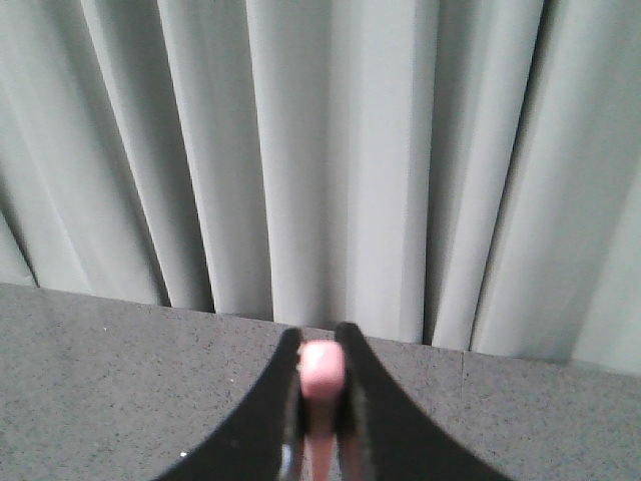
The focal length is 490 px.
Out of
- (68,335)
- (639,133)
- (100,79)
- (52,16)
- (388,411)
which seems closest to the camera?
(388,411)

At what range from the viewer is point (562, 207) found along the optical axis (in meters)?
0.475

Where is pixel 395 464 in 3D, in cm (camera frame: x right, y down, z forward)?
(1.0, 2.9, 6.2)

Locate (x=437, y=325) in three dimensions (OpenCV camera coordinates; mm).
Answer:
(139, 112, 572)

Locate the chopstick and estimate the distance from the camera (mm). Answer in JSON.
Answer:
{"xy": [323, 376], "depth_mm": 88}

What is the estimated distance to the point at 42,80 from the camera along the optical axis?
0.533 meters

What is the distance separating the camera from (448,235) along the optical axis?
53.5cm

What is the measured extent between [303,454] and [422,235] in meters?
0.473

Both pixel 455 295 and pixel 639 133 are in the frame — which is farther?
pixel 455 295

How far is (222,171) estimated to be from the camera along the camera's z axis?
0.562 metres

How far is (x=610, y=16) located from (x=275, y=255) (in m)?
0.389

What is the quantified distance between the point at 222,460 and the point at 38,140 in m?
0.611

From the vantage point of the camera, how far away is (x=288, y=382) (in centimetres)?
8.6

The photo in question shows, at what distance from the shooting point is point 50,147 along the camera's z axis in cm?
57.4

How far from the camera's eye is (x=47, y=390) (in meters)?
0.540

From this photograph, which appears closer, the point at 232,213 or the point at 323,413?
the point at 323,413

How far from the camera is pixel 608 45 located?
399 mm

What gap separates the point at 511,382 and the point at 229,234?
1.169ft
